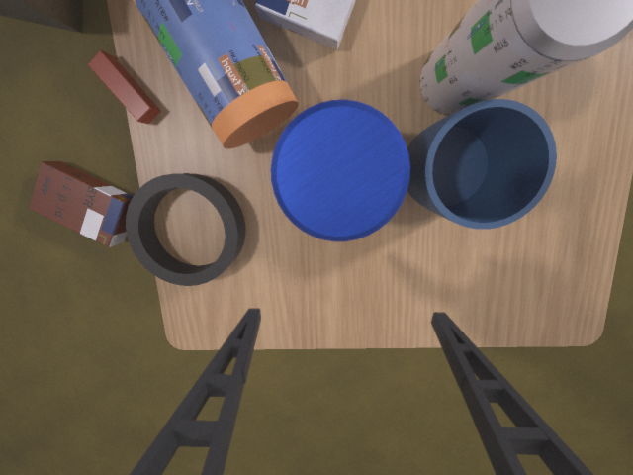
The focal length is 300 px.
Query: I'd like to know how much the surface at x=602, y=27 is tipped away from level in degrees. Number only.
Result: 0
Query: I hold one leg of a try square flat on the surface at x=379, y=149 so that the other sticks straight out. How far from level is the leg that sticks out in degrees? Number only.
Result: 90
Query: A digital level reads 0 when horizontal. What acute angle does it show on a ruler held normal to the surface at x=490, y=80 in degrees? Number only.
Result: 0
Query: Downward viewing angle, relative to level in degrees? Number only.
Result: 77
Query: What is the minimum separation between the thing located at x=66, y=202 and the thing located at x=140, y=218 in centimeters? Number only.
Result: 0.6
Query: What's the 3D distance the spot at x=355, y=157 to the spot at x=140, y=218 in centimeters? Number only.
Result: 20.4
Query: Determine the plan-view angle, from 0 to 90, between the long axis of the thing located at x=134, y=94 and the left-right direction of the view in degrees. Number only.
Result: 50
